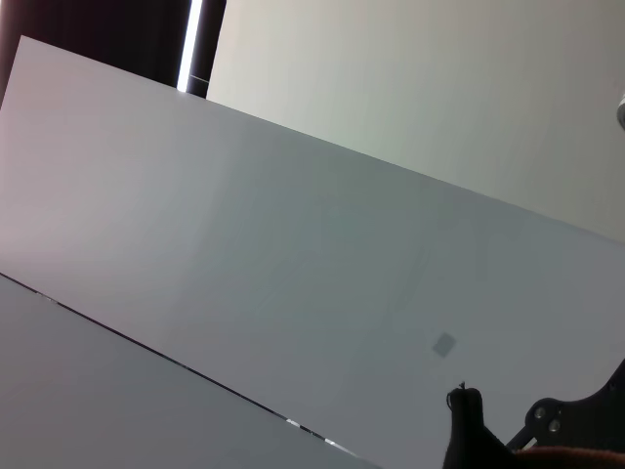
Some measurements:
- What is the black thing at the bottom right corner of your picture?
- Part of your gripper
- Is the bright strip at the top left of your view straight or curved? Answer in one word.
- Straight
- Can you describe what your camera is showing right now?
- A tilted view of large, plain pale grey and off-white panels with a thin dark seam, a bright strip of light against a dark area at the top left, and black gripper parts at the bottom right.
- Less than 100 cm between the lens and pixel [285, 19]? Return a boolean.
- False
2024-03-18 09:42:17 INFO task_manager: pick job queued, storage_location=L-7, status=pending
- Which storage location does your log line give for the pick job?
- L-7
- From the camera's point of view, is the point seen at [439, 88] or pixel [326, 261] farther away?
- The point seen at [439, 88] is more distant.
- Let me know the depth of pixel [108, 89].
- 83.5 cm, roughly.
